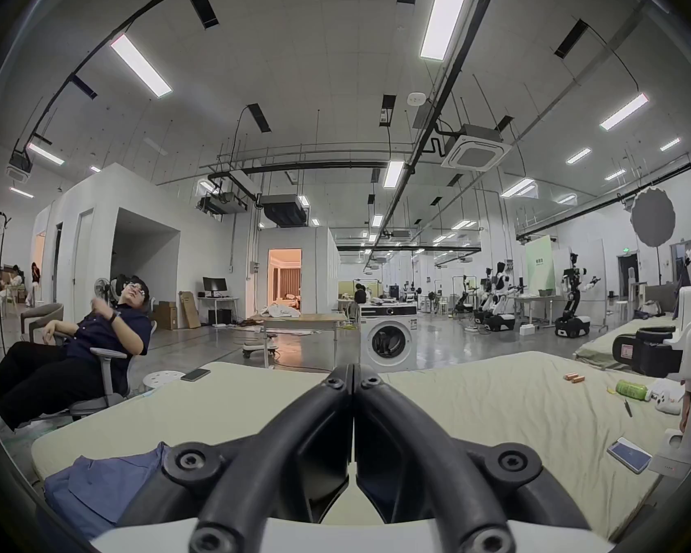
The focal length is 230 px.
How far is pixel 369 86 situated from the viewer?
391.9 centimetres

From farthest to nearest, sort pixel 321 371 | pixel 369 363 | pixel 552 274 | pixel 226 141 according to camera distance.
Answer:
1. pixel 226 141
2. pixel 552 274
3. pixel 321 371
4. pixel 369 363

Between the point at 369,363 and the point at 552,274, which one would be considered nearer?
the point at 369,363

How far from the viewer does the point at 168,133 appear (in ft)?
15.073

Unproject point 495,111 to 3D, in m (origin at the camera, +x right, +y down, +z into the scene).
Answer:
(3.802, -4.155, 4.025)

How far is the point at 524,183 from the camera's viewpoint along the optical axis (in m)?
4.166

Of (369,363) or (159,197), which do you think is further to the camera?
(159,197)

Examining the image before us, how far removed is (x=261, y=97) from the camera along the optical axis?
4.099 metres

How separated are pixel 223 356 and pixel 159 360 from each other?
99.3 centimetres

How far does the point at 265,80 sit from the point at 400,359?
5.735 metres

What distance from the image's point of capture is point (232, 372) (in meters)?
1.026

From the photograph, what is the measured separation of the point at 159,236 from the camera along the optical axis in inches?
182.84

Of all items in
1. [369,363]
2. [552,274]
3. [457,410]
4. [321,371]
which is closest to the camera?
[457,410]

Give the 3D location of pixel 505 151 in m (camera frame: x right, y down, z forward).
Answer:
(2.770, -2.143, 2.983)

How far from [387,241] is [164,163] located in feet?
29.747

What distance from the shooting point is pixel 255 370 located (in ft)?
3.576

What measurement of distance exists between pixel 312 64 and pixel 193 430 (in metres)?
5.465

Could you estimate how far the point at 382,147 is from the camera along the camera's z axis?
6.144 metres

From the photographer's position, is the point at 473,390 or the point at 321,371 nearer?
the point at 473,390

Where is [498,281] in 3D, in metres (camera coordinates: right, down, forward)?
(3.478, 0.157, 4.524)

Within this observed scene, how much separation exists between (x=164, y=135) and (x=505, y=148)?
8573 millimetres

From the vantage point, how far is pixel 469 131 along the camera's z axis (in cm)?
287.7

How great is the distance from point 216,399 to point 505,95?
6.876 metres
